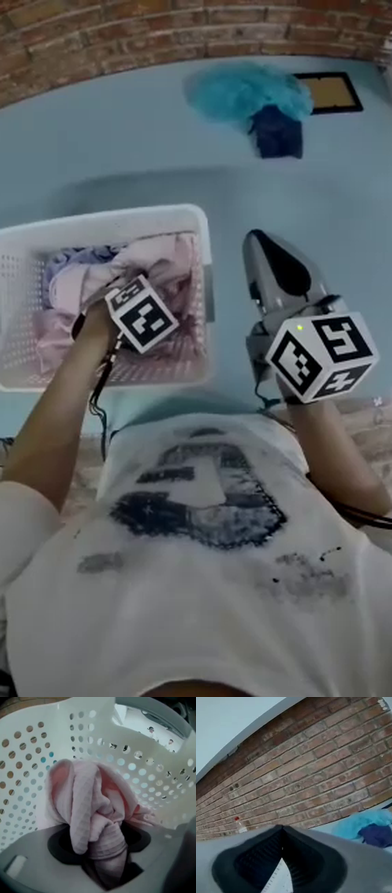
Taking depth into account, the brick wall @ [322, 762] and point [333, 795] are 7.3 inches apart.
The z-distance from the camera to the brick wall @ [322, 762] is 21.5 inches.
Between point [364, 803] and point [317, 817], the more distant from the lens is point [317, 817].
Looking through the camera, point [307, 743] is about 21.0 inches away.
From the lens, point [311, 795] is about 24.3 inches away.
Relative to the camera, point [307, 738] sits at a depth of 20.7 inches.
